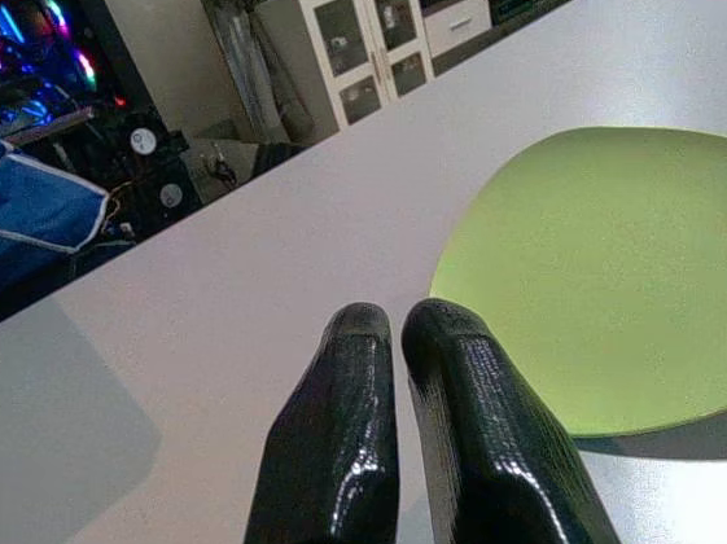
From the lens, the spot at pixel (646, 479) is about 22 centimetres away.
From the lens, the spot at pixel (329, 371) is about 7 centimetres away.
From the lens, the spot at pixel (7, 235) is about 67 centimetres away.
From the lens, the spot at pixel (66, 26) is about 107 centimetres away.
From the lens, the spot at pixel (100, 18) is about 105 centimetres away.
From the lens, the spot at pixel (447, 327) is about 8 centimetres away.
